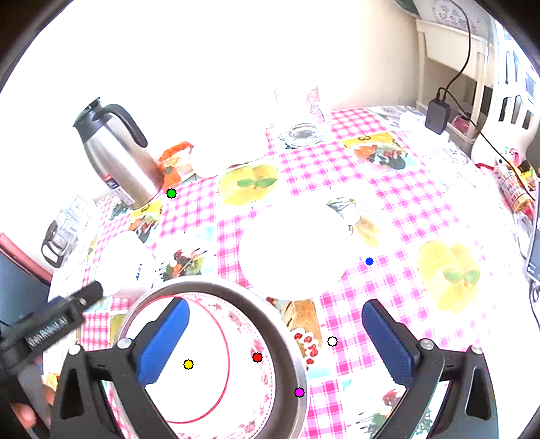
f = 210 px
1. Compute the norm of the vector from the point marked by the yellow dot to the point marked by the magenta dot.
Approximately 127 mm.
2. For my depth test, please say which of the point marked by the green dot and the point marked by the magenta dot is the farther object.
The point marked by the green dot.
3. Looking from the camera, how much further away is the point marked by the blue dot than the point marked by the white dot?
Approximately 35 mm.
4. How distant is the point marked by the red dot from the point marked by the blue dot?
Approximately 166 mm.
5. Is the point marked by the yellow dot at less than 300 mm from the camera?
Yep.
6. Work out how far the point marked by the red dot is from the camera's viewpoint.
Approximately 174 mm.
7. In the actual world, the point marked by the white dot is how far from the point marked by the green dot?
Approximately 403 mm.
